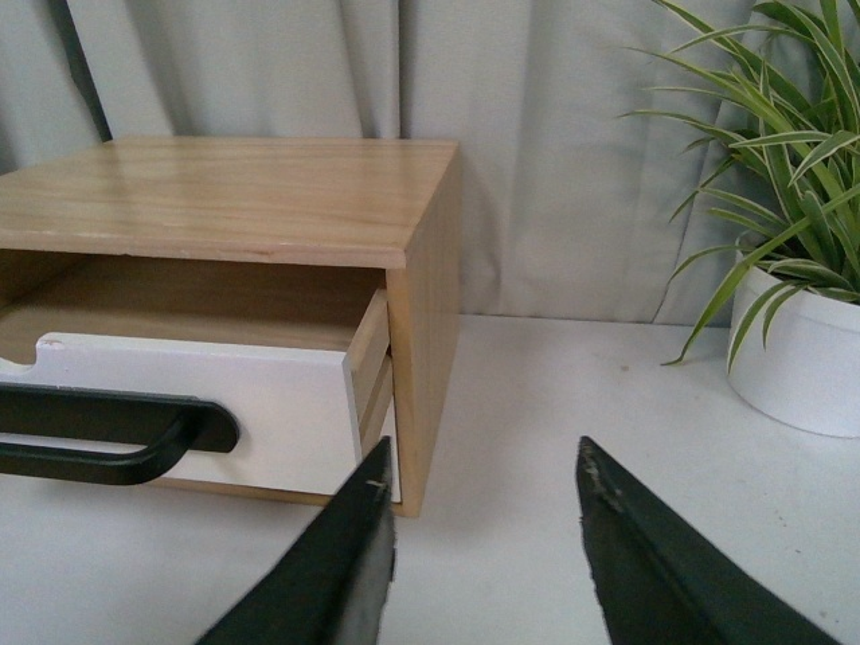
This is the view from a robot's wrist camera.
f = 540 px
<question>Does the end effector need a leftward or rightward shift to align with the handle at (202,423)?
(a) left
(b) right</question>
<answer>a</answer>
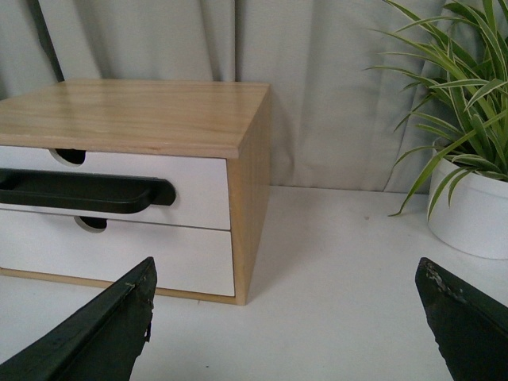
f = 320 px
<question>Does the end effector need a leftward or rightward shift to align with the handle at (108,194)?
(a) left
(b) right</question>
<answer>a</answer>
